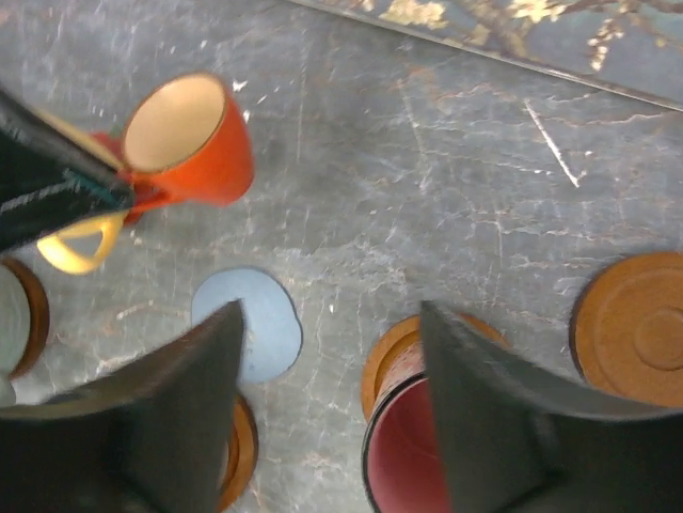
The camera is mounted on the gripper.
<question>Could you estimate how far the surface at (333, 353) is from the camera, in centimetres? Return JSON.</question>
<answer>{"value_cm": 33.0}</answer>
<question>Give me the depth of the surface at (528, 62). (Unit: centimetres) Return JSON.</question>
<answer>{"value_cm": 31.3}</answer>
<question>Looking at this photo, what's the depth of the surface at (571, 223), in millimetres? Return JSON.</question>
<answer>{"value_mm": 309}</answer>
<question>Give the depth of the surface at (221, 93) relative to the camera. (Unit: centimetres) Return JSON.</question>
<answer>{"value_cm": 23.0}</answer>
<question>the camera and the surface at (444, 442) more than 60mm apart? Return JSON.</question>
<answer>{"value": true}</answer>
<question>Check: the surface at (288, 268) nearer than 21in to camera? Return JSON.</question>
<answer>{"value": true}</answer>
